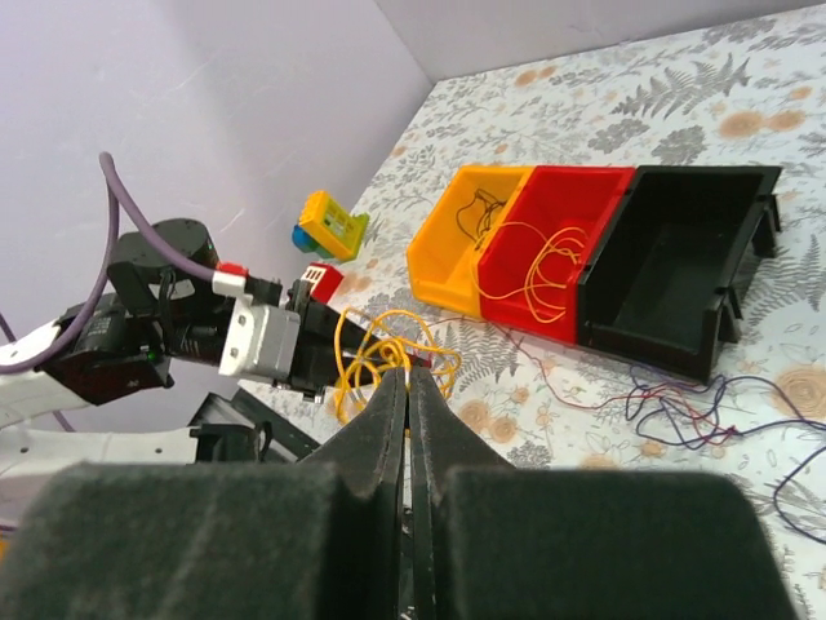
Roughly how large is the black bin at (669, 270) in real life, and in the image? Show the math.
Actual span: about 18.0 cm
Opposite edges: (637, 359), (719, 166)
Apparent span = sqrt((719 - 637)^2 + (359 - 166)^2) = 210 px
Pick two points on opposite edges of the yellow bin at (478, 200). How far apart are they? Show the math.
Actual span: about 18.2 cm
Opposite edges: (436, 304), (485, 167)
Apparent span = sqrt((485 - 436)^2 + (304 - 167)^2) = 145 px
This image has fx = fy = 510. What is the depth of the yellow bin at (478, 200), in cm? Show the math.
Distance from the camera = focal length * actual span / apparent span = 510 * 18.2 / 145 = 64.0 cm
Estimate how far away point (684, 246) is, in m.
0.499
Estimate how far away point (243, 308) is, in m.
0.311
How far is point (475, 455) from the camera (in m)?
0.083
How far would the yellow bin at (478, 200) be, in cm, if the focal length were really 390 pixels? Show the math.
Distance from the camera = focal length * actual span / apparent span = 390 * 18.2 / 145 = 49.0 cm
